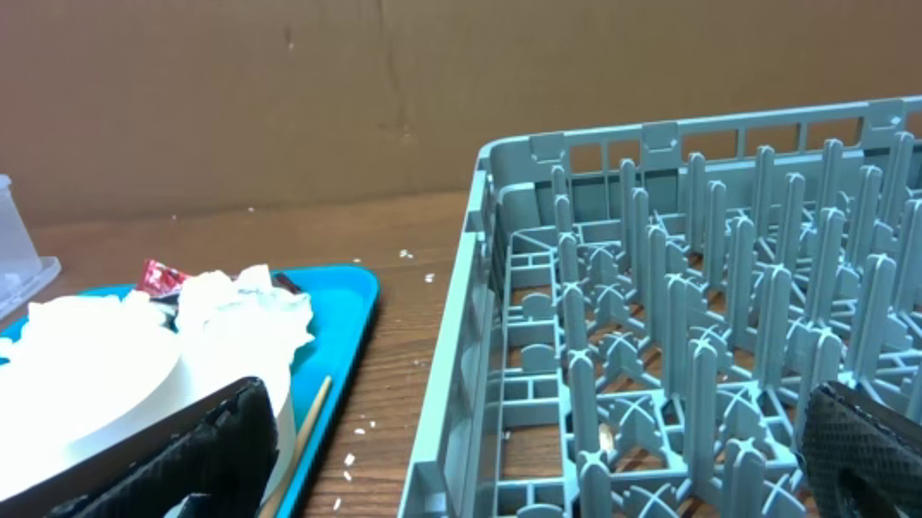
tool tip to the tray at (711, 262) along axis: 11.1 inches
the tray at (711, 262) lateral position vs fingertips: right 4.9 inches
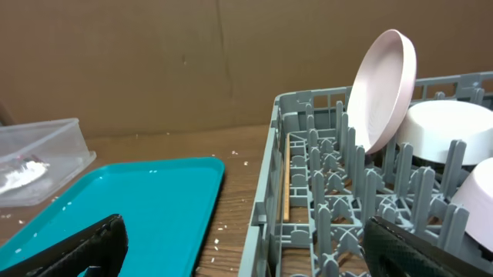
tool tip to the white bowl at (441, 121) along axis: 9.0 inches
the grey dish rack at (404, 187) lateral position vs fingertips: right 7.9 inches
